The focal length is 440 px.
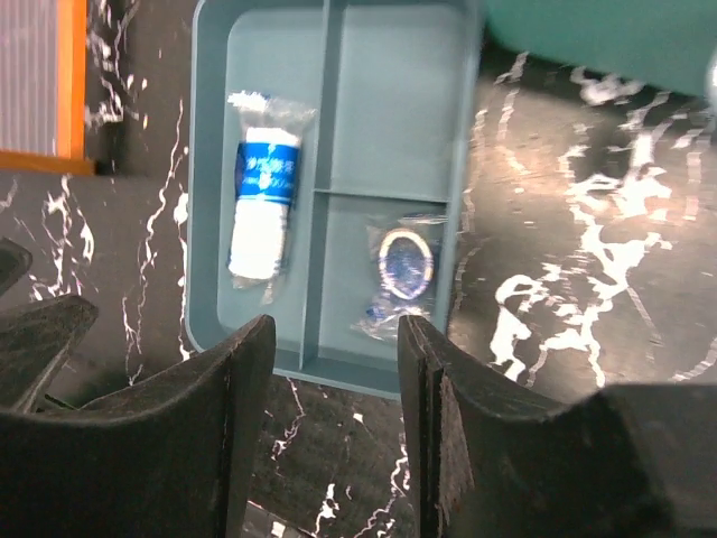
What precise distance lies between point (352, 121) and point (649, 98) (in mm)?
149

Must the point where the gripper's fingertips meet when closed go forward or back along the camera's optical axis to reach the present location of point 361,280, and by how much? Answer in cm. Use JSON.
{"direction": "forward", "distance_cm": 11.2}

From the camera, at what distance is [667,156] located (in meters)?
0.210

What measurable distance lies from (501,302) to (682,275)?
8.7 centimetres

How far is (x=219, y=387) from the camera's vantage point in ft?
0.280

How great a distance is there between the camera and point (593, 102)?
21.6 cm

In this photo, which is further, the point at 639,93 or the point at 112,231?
the point at 112,231

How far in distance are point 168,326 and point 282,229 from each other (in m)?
0.123

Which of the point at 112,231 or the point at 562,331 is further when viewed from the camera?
the point at 112,231

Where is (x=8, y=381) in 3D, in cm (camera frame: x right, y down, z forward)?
(-9.9, 3.1, 12.4)

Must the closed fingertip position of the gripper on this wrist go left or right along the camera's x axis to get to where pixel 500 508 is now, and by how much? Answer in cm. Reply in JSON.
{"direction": "right", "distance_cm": 2.7}

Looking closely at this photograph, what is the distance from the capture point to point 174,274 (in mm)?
302

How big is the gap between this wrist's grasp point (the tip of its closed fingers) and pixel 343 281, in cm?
11.6

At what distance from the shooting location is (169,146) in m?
0.289

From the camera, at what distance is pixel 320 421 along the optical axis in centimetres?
28.5

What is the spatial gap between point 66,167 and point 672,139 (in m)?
0.343

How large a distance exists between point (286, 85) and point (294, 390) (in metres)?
0.189

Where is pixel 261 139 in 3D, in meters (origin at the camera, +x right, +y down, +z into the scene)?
(-0.054, -0.073, 0.241)

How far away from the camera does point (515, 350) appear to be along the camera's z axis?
0.243 metres

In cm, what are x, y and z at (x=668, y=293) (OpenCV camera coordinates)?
(15.5, 1.0, 21.8)

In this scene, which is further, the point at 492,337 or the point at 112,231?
the point at 112,231

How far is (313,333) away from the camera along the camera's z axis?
0.879 ft

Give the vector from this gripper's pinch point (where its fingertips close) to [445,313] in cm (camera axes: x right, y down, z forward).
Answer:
(5.2, 0.4, 7.5)

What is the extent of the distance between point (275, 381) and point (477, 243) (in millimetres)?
157

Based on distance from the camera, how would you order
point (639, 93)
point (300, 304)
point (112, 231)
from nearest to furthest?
point (639, 93) → point (300, 304) → point (112, 231)

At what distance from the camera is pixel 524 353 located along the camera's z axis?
0.794 feet

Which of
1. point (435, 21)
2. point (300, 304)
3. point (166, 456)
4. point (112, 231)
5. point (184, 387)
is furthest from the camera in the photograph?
point (112, 231)
